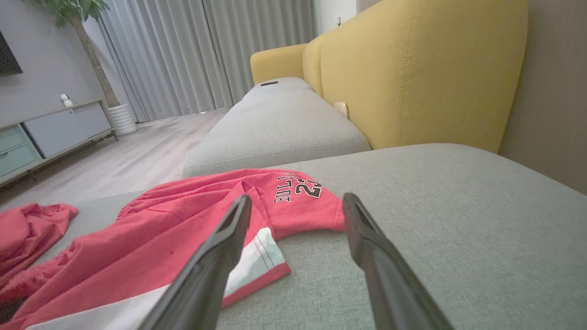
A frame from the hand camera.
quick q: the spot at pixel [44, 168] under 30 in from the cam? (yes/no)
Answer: no
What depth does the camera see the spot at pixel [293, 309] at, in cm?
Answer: Approximately 18 cm.
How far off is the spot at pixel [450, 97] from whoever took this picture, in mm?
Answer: Close to 500 mm.
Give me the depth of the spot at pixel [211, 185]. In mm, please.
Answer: Depth: 298 mm.
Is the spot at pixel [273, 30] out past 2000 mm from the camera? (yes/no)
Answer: yes
